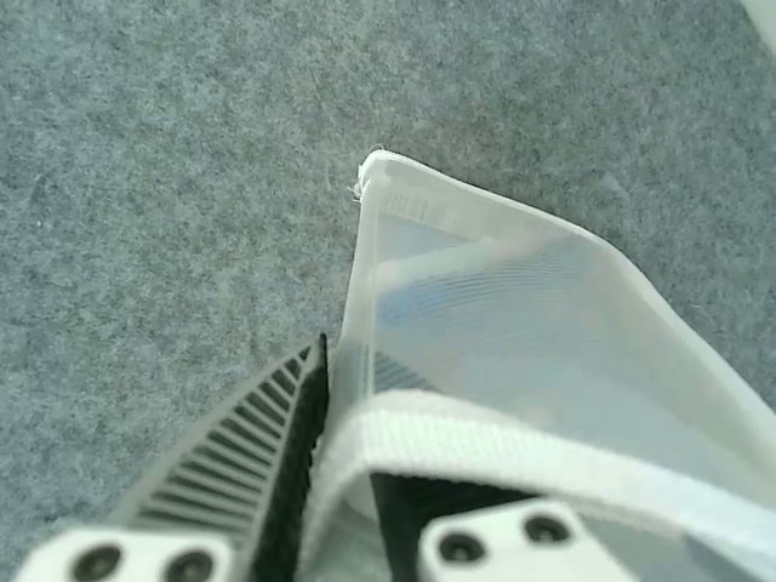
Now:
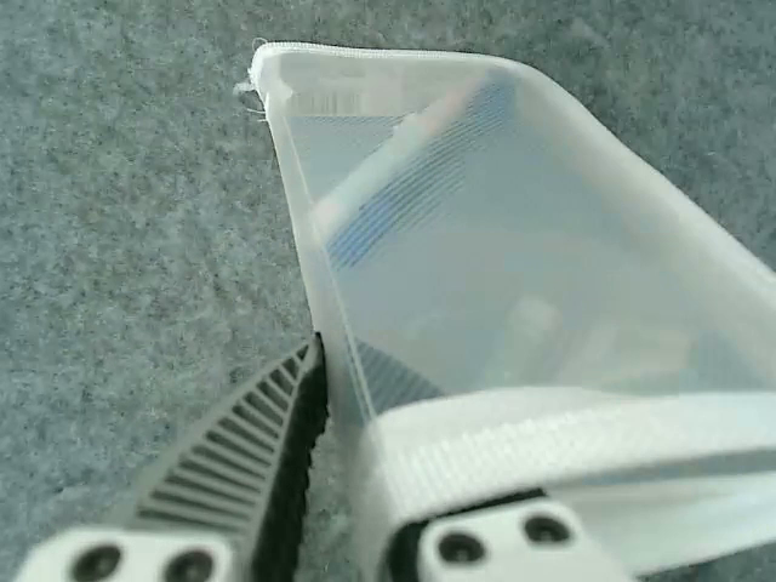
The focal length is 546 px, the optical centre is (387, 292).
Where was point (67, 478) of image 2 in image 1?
[59, 507]
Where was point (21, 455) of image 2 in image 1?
[19, 476]
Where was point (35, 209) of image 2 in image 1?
[101, 241]
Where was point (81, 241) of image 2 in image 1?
[136, 279]
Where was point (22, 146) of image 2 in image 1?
[105, 181]
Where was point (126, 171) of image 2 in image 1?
[196, 223]
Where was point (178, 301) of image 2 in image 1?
[213, 351]
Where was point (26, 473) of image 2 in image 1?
[18, 495]
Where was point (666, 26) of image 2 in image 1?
[676, 192]
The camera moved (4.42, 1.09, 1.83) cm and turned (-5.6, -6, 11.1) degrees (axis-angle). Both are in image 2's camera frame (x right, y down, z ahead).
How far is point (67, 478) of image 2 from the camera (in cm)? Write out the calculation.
In image 1: (59, 507)
Lens distortion: small
Without the rotation = (59, 507) rotated by (5.6, 6, -11.1) degrees = (180, 487)
Parallax in x = 180 - 67 = 113 px
Pixels from centre = 180 - 387 = -207 px
Depth = (focal length * move right - pixels from centre * move ahead) / parallax = (546 * 4.42 - (-207) * 1.83) / 113 = (2413.32 - (-378.81)) / 113 = 2792.13 / 113 = 24.7 cm
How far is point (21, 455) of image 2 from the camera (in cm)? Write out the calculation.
In image 1: (19, 476)
Lens distortion: small
Without the rotation = (19, 476) rotated by (5.6, 6, -11.1) degrees = (139, 466)
Parallax in x = 139 - 21 = 118 px
Pixels from centre = 139 - 387 = -248 px
Depth = (focal length * move right - pixels from centre * move ahead) / parallax = (546 * 4.42 - (-248) * 1.83) / 118 = (2413.32 - (-453.84)) / 118 = 2867.16 / 118 = 24.3 cm
